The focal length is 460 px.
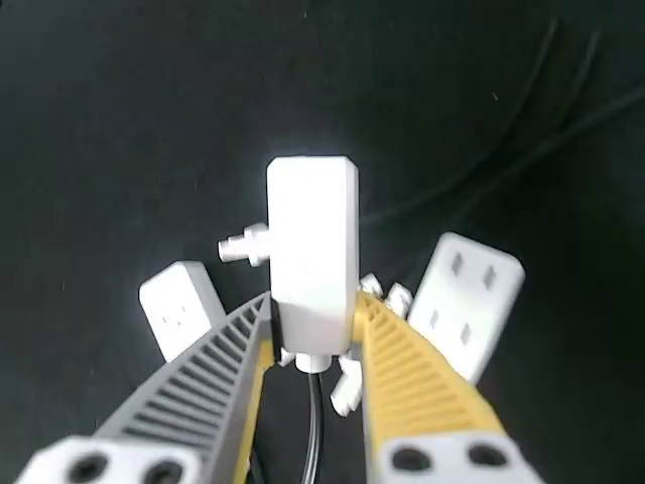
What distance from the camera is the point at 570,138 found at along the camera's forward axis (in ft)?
0.592

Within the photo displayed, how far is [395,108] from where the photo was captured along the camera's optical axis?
0.703 ft

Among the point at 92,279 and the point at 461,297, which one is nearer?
the point at 461,297

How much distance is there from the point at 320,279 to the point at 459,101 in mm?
124

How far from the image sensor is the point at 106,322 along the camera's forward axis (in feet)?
0.882

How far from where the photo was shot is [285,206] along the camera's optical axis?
12.1 cm

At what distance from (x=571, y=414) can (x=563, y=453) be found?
1.4 cm

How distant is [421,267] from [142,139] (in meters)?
0.186

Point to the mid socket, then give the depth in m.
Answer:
(312,247), 0.122 m

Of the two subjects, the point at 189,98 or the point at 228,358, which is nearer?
the point at 228,358

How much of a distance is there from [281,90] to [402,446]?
0.671 feet

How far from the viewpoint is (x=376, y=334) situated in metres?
0.112

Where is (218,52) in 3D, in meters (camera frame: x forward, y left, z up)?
(0.265, 0.055, 0.106)

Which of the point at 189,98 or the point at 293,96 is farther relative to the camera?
the point at 189,98

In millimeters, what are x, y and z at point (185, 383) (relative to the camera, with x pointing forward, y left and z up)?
(93, 26, -30)

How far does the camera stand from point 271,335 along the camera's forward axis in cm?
11.8

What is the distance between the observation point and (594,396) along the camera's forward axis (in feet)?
0.540

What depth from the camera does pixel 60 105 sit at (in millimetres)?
316
